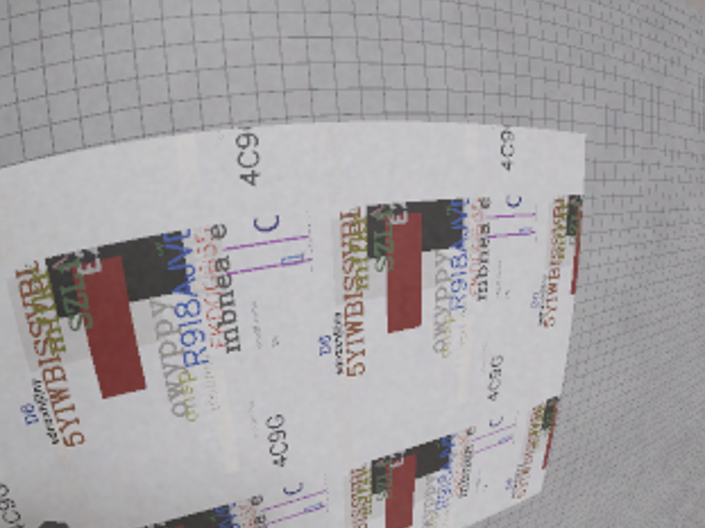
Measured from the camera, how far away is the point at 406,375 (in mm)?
208

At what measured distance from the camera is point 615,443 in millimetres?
310

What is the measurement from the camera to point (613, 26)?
22.5 cm

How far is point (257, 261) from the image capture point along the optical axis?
0.17 meters

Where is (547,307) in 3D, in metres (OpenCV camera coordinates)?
(0.096, 0.018, 0.240)

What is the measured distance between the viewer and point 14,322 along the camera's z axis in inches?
5.31

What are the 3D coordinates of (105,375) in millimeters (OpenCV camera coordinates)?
(-82, 34, 152)

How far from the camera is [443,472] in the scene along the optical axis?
0.764 feet

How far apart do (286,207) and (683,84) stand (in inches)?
10.45

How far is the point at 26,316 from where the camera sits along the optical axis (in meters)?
0.14

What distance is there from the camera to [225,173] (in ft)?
0.52

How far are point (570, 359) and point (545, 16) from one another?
175 mm

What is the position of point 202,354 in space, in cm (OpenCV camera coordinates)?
(-5.1, 3.0, 16.7)

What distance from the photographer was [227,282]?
0.545 ft
